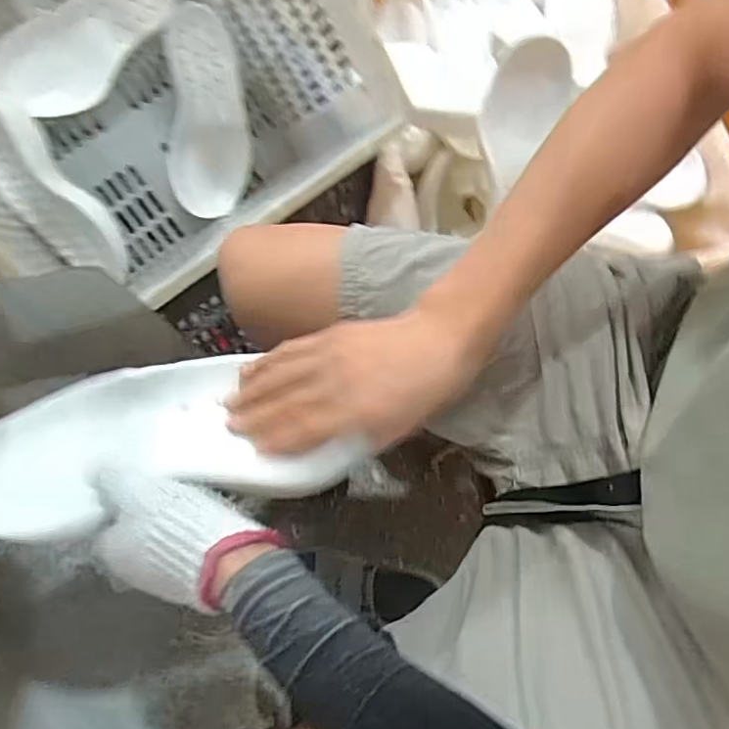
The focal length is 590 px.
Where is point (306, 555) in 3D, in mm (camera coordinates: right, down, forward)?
(-93, 305, 941)

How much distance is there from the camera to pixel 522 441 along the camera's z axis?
0.503m

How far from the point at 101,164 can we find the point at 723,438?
96.6 cm

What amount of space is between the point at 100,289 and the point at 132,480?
20.7cm

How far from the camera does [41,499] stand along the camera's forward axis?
1.389 feet

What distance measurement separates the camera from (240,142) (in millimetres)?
985

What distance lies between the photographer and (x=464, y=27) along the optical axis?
35.83 inches

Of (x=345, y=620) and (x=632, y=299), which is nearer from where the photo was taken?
(x=345, y=620)

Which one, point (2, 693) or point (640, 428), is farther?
point (2, 693)

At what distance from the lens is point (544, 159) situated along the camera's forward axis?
1.302 ft

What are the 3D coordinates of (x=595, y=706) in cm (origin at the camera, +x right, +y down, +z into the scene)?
(14.2, 21.1, 36.4)

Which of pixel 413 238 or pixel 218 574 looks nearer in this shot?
pixel 218 574

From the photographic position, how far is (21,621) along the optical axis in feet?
2.016

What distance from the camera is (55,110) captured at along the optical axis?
882 millimetres

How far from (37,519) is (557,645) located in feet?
1.212

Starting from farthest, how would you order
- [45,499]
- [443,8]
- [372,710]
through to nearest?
[443,8], [45,499], [372,710]

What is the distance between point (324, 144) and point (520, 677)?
77.8cm

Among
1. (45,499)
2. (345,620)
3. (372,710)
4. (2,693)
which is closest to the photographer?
(372,710)

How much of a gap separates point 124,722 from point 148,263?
0.658 meters

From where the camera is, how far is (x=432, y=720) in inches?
11.08

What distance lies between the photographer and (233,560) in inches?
13.07

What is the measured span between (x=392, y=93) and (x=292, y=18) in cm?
20.9

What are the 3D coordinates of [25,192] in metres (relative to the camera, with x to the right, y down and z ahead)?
(-0.505, -0.257, 0.876)
